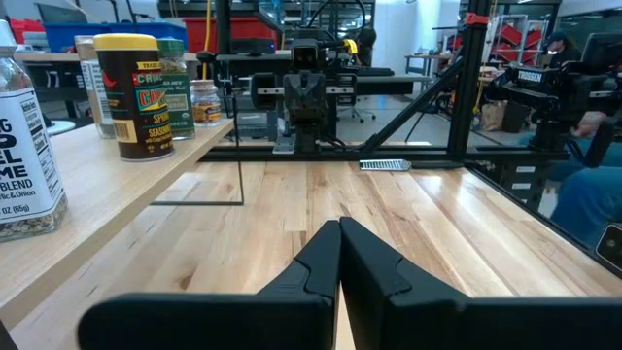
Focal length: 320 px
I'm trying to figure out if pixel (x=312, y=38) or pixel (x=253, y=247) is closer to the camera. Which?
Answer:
pixel (x=253, y=247)
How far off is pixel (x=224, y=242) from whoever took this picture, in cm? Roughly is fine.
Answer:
about 42 centimetres
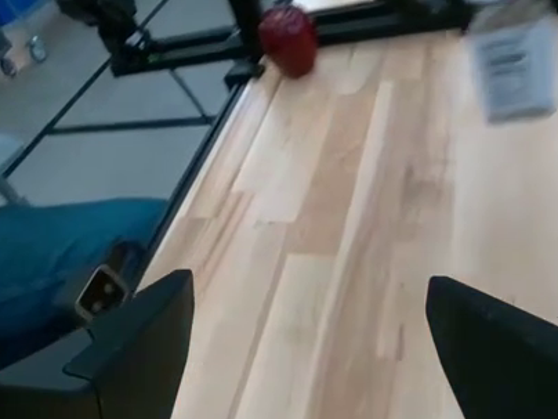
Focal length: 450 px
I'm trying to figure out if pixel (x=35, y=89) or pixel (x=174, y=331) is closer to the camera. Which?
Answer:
pixel (x=174, y=331)
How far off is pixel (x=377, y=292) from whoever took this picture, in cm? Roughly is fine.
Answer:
about 34 centimetres
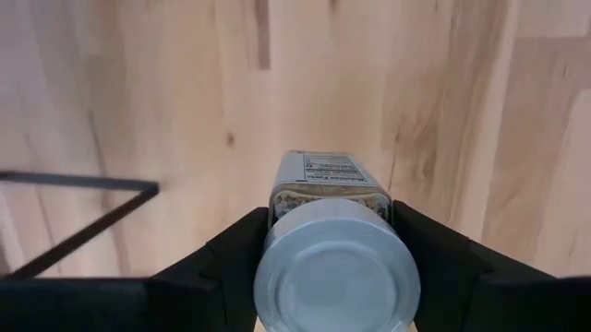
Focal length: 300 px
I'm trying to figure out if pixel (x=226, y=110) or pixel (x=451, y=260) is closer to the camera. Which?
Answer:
pixel (x=451, y=260)
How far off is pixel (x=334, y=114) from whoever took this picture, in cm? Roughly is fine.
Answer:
about 25 centimetres
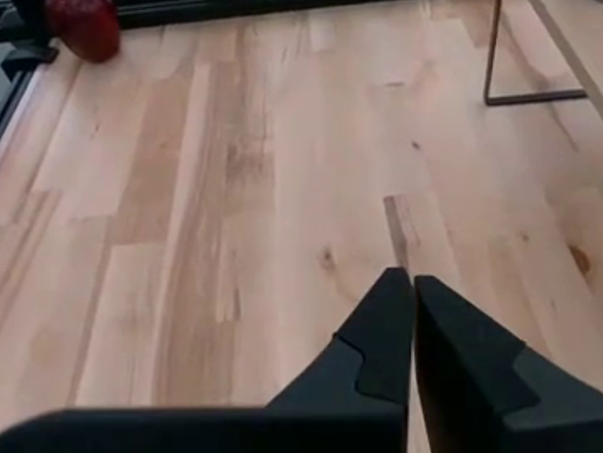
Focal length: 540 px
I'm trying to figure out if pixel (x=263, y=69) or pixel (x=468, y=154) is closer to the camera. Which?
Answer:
pixel (x=468, y=154)
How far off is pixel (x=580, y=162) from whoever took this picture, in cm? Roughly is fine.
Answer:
about 44 centimetres
